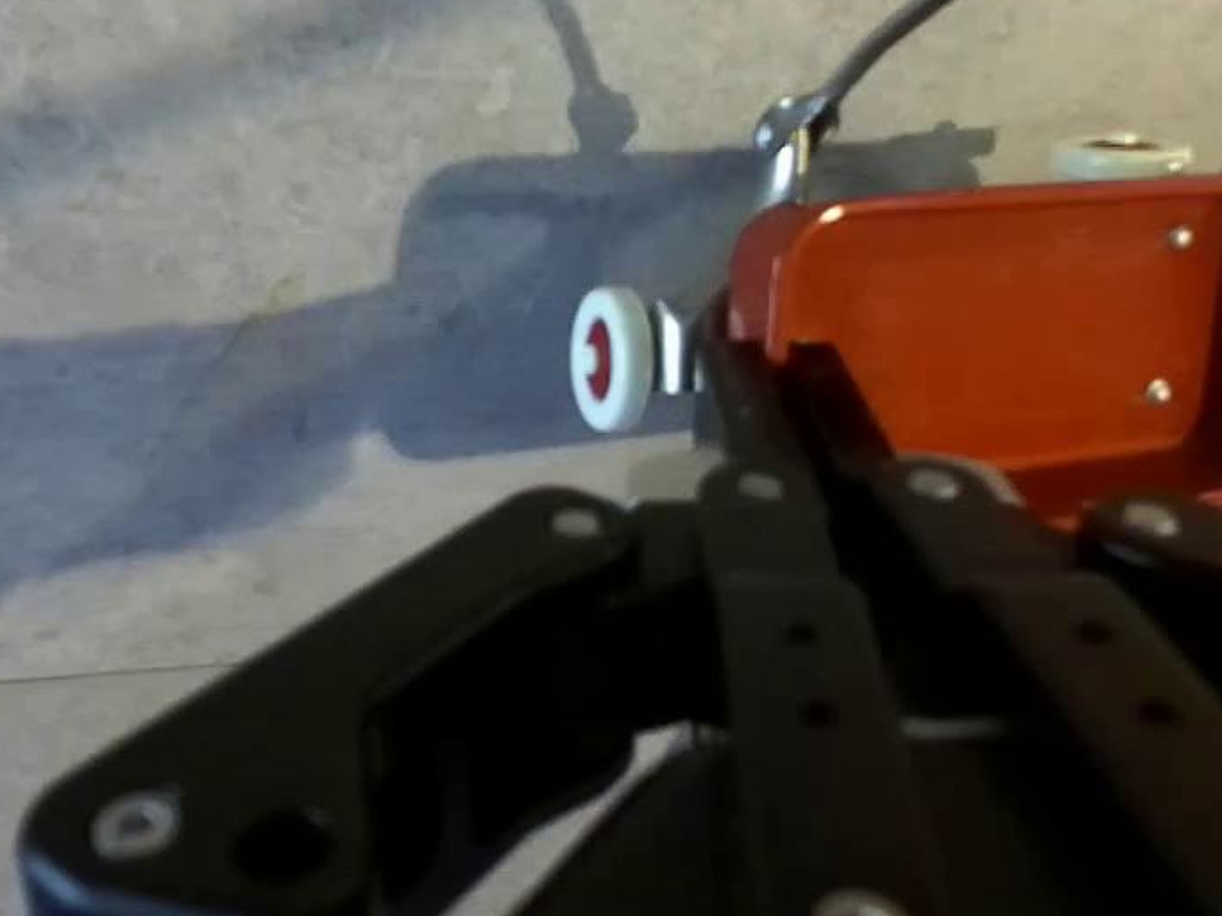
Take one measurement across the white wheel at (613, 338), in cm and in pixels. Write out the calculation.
Real size ≈ 2.2 cm
Endpoints: (613, 287), (613, 432)
Size in pixels = 432 − 287 = 145 px
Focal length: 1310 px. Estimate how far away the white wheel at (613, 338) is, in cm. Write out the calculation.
Distance from the camera = focal length × real size ÷ size in pixels = 1310 × 2.2 ÷ 145 = 19.9 cm
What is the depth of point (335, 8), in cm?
18.8
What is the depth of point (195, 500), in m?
0.209
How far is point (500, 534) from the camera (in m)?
0.119
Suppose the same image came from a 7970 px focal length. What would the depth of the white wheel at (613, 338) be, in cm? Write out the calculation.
Distance from the camera = focal length × real size ÷ size in pixels = 7970 × 2.2 ÷ 145 = 120.9 cm
